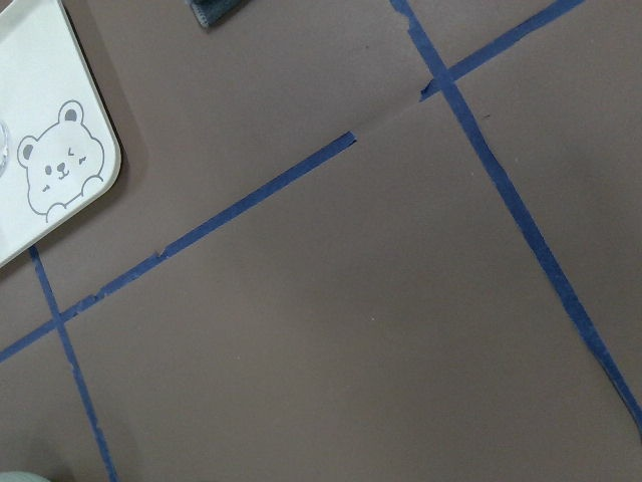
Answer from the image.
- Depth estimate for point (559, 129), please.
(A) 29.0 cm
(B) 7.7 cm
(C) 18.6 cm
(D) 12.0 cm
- (A) 29.0 cm
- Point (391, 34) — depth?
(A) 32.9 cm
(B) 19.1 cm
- (A) 32.9 cm
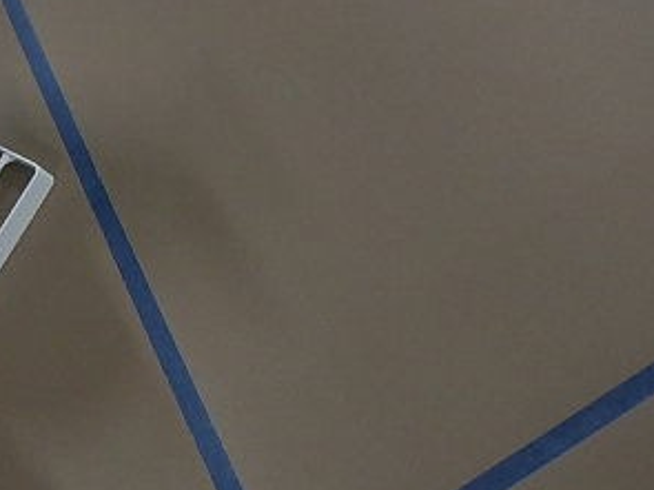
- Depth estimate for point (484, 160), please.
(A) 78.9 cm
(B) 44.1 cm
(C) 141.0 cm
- (B) 44.1 cm
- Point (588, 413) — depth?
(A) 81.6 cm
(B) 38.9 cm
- (B) 38.9 cm
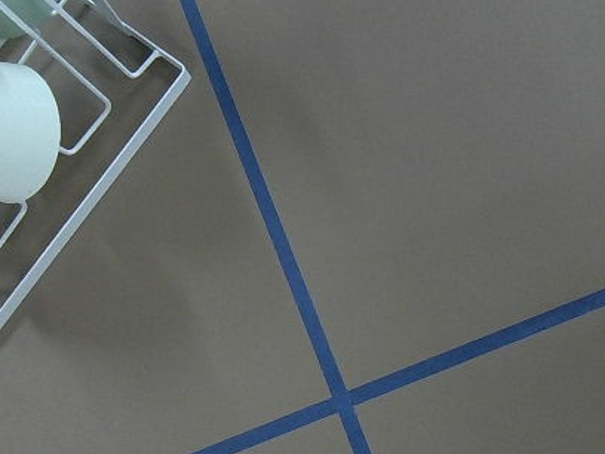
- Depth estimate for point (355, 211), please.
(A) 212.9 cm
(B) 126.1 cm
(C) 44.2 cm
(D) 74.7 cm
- (C) 44.2 cm
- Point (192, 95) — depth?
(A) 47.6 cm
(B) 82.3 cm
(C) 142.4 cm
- (A) 47.6 cm
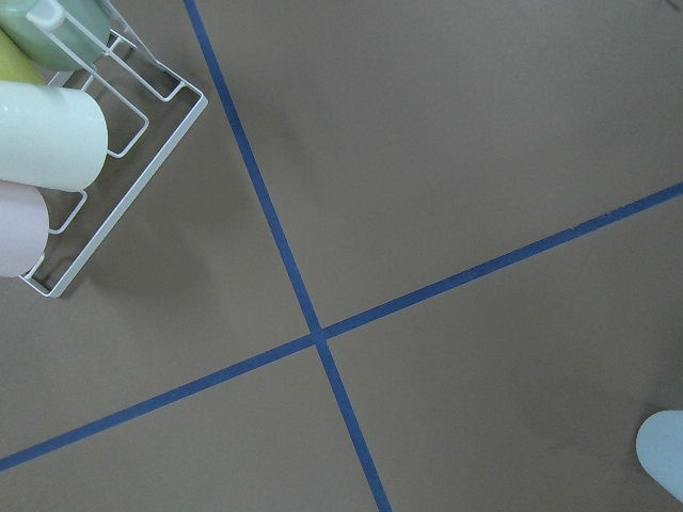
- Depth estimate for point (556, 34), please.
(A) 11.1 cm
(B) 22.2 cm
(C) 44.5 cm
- (C) 44.5 cm
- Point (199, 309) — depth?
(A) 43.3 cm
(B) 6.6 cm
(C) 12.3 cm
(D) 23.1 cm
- (A) 43.3 cm
